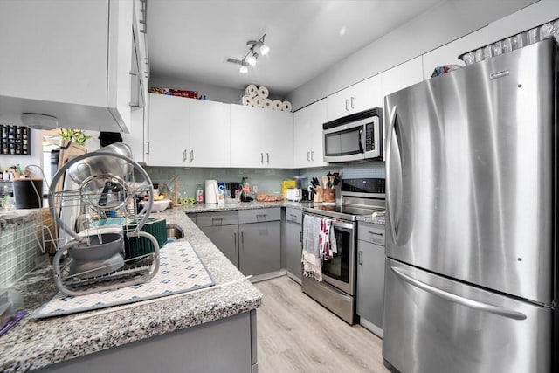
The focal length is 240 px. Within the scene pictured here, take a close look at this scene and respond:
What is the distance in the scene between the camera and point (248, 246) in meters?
2.82

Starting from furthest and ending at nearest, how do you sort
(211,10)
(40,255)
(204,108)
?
(204,108), (211,10), (40,255)

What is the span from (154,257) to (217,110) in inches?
96.1

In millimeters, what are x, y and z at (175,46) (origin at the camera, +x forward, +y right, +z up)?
(2340, -1016, 1360)

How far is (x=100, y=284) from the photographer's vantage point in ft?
2.35

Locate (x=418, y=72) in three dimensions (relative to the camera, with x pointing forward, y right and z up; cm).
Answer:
(190, 110, 90)

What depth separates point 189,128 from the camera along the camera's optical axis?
2855mm

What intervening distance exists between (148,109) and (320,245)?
2.30 m

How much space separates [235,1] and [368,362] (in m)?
2.68

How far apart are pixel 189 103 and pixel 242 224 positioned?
5.13 ft

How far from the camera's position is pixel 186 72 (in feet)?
9.50

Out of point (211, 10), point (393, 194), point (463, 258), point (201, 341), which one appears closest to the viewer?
point (201, 341)

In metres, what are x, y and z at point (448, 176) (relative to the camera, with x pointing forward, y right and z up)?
(1.20, 0.84, 0.05)

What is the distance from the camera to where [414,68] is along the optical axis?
1927 mm

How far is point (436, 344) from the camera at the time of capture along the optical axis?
4.07 feet

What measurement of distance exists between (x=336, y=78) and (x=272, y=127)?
1.05m

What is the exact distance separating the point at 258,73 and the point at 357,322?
9.41ft

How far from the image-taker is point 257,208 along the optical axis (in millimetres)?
2855

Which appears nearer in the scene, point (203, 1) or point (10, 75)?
point (10, 75)

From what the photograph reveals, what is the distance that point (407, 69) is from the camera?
1973 millimetres

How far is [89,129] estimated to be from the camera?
812mm

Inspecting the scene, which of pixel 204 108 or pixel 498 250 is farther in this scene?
pixel 204 108

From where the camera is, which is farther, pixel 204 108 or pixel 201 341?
pixel 204 108
